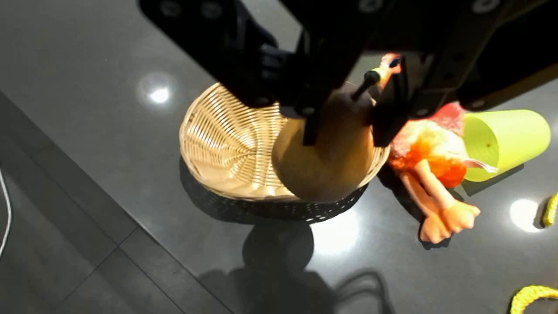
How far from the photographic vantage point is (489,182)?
41.1 centimetres

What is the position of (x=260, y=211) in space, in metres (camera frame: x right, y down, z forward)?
(-0.024, 0.063, 0.379)

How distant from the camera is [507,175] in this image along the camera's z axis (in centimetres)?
41.4

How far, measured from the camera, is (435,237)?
0.352 meters

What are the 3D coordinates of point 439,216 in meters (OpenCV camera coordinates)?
(0.173, 0.064, 0.350)

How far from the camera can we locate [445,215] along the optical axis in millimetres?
341

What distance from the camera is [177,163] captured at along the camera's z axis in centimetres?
41.3

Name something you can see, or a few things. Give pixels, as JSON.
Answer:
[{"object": "pink-and-orange plush toy", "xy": [429, 152]}, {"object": "oval wicker basket", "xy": [231, 148]}, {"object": "tipped lime-green cup", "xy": [517, 139]}]

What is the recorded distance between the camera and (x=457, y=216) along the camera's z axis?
334 millimetres

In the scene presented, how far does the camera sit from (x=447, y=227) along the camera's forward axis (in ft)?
1.124

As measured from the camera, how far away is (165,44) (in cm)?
49.8
